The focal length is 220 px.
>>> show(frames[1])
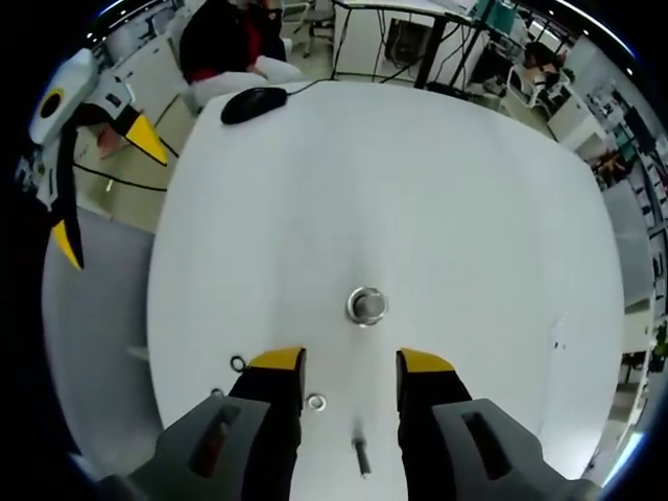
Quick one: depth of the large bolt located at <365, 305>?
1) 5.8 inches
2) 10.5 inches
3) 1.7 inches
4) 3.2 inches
1

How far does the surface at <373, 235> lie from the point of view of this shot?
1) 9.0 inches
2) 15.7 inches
1

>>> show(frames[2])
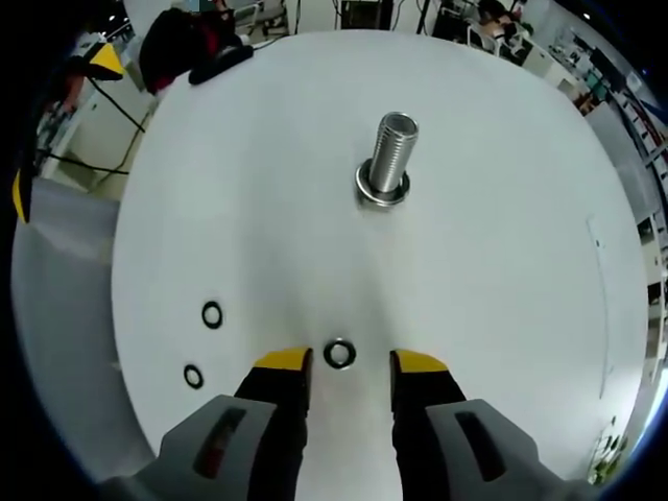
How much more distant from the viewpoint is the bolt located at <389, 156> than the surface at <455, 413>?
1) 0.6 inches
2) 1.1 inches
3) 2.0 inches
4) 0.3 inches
3

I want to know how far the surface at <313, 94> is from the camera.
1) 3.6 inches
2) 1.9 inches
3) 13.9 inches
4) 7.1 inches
4

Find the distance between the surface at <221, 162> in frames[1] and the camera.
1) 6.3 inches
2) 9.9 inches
2

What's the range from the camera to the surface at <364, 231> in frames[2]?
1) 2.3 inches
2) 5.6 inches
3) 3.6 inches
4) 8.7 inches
2

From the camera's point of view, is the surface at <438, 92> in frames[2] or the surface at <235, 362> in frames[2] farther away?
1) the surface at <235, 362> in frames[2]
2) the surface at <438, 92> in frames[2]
2

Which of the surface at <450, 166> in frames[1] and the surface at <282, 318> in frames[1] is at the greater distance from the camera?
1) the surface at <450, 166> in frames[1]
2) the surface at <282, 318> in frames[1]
1

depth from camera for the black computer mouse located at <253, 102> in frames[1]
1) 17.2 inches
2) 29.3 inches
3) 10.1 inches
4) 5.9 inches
3

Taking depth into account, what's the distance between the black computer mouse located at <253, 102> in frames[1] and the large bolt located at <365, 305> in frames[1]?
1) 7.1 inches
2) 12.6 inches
2

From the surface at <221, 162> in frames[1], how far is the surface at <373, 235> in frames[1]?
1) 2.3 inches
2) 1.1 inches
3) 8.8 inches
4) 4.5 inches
3

